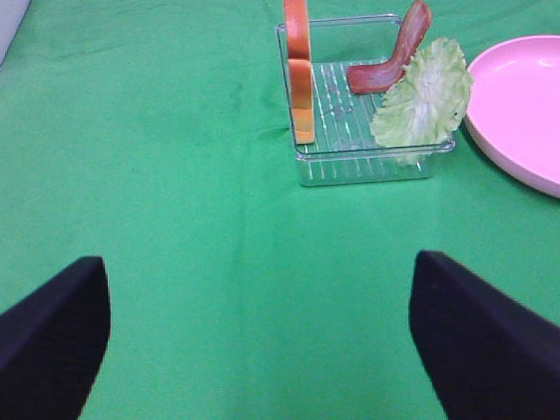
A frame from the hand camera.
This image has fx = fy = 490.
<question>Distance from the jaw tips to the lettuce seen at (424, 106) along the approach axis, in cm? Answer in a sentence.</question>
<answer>Depth-wise, along the approach, the lettuce seen at (424, 106) lies in front of the fingers by 33.7 cm.</answer>
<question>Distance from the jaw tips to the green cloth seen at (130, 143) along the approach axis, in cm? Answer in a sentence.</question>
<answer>Depth-wise, along the approach, the green cloth seen at (130, 143) lies in front of the fingers by 36.1 cm.</answer>
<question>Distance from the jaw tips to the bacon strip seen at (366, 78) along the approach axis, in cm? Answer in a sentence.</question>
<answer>Depth-wise, along the approach, the bacon strip seen at (366, 78) lies in front of the fingers by 42.3 cm.</answer>
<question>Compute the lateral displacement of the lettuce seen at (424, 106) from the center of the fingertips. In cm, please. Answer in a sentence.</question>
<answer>To be in line with the lettuce seen at (424, 106), the fingertips should slide 15.8 cm to the right.</answer>
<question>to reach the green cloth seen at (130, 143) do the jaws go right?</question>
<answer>No</answer>
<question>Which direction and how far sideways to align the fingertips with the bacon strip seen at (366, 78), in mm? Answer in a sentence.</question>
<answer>Seen from the wrist camera, the bacon strip seen at (366, 78) is offset from the fingertips by 124 mm to the right.</answer>
